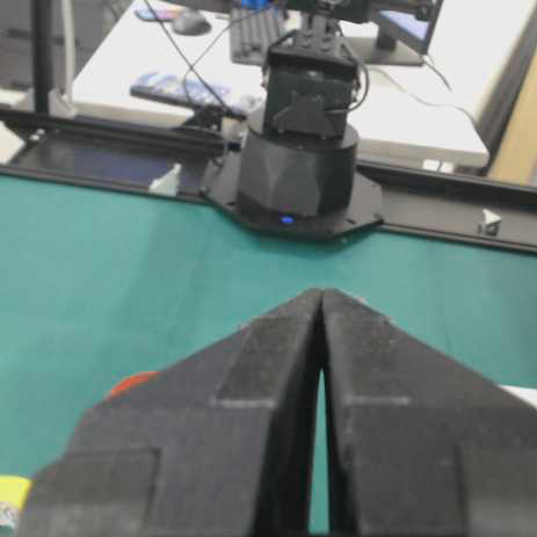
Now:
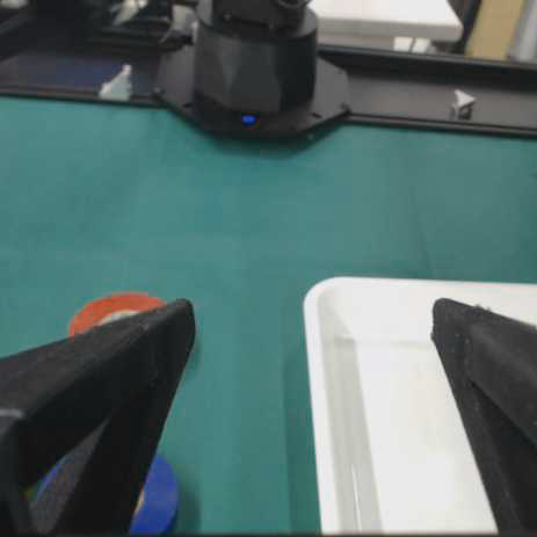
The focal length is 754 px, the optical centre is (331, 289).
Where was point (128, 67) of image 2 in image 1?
[178, 166]
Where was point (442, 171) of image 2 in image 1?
[469, 281]
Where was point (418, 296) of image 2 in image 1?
hidden
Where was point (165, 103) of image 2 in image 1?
[209, 201]
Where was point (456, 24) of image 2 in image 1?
[483, 152]
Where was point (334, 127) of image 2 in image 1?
[367, 233]
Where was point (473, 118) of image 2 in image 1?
[499, 236]
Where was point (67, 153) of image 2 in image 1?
[115, 239]
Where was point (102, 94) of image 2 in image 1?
[152, 189]
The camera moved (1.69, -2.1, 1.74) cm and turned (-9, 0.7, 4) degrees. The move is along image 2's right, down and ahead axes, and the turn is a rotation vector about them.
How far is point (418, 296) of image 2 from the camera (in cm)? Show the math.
In image 1: hidden, so can't triangulate
Estimated depth ~ 52.7 cm
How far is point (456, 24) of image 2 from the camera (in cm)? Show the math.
In image 1: (483, 152)
Lens distortion: small
Without the rotation = (483, 152) rotated by (9, -0.7, -4) degrees = (465, 15)
Parallax in x = 465 - 456 = 9 px, too small to triangulate
Estimated depth ~ 116.3 cm
